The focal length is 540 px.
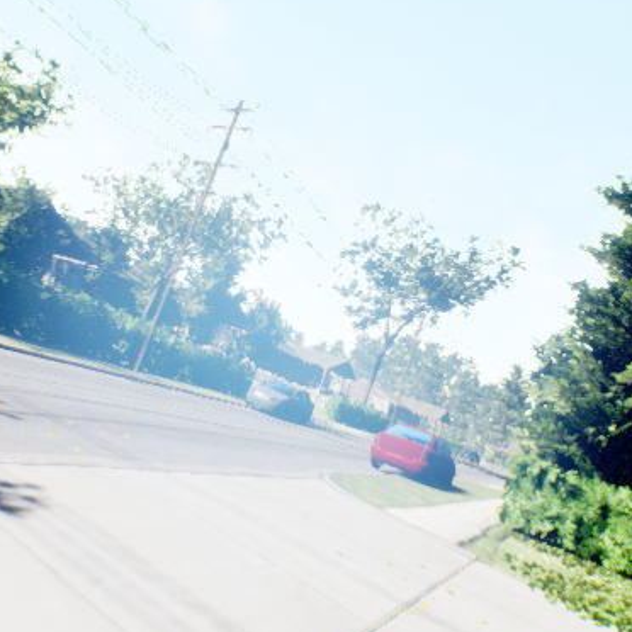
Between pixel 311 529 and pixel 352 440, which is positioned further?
pixel 352 440

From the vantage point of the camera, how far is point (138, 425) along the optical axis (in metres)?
9.58

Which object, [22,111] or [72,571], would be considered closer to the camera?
[72,571]

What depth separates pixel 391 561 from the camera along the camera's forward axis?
6.61 m

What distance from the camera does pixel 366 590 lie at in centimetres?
523

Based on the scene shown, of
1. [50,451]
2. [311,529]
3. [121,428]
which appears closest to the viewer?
[50,451]

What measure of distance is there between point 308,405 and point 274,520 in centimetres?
2206

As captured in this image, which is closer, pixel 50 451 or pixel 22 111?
pixel 50 451

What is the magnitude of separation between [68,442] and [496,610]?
5.22 meters

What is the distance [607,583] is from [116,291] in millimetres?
45621

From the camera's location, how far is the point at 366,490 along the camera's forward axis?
1121cm

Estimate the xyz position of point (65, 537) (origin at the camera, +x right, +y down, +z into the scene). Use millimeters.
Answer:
(-1716, 1501, 3731)

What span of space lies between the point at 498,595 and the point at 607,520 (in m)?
7.52

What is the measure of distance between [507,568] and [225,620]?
6769 mm

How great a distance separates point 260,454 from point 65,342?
12.1 meters

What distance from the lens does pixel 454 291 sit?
5270 cm

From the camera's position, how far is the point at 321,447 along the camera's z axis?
18329mm

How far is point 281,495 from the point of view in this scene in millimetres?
7918

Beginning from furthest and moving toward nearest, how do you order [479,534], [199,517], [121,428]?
[479,534] > [121,428] > [199,517]

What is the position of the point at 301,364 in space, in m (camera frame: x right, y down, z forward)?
(-2.35, 6.91, 80.33)

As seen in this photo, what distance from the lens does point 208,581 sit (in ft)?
13.1

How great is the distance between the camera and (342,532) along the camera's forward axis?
7.00 metres

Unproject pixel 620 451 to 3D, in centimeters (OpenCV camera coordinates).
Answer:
(846, 371, 1605)
